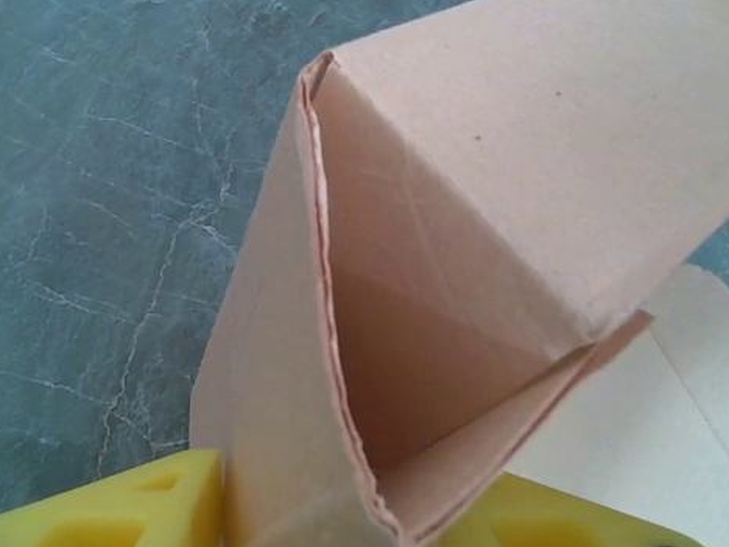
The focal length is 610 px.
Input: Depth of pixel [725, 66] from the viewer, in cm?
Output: approximately 8.4 centimeters
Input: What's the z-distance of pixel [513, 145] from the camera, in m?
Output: approximately 0.063 meters
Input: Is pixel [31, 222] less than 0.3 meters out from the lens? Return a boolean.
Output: true
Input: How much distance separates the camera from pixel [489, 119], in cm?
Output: approximately 6.4 centimeters
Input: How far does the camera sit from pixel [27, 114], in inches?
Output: approximately 5.6 inches
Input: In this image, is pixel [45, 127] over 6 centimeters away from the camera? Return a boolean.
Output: true
